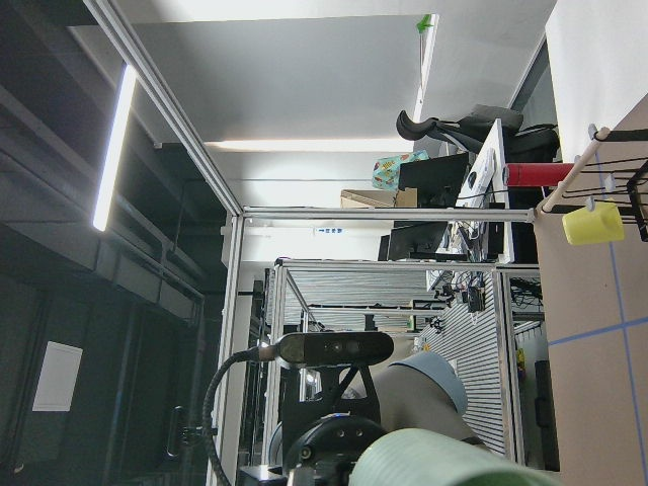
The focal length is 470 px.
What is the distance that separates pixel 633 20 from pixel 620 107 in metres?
0.198

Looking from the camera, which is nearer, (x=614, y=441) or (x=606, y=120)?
(x=614, y=441)

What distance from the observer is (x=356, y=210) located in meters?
1.570

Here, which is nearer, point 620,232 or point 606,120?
point 620,232

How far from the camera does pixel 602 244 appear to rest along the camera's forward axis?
1025 millimetres

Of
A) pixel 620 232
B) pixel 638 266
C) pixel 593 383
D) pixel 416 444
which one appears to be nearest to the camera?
pixel 416 444

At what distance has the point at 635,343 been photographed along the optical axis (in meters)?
0.897

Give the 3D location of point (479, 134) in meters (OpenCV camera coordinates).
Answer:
(0.884, -0.611, 2.662)

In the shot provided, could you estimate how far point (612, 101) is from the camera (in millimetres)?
1187

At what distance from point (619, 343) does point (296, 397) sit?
0.880 metres

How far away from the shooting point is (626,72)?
1.122 metres

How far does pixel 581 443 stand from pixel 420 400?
36.92 inches

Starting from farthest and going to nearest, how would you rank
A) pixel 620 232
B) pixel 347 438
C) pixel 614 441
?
1. pixel 614 441
2. pixel 620 232
3. pixel 347 438

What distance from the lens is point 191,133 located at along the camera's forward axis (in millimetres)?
1057

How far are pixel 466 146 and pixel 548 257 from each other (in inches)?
61.30

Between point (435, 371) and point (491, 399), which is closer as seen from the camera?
point (435, 371)

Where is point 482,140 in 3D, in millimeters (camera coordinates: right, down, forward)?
(898, -575, 2654)

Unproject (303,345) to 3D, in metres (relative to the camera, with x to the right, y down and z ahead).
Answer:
(-0.015, 0.075, 0.338)

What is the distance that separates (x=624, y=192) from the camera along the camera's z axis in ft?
3.008

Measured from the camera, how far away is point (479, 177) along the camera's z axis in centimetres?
244.6

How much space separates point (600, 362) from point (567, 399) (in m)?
0.207

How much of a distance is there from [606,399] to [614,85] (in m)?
0.766

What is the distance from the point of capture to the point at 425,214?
1496mm
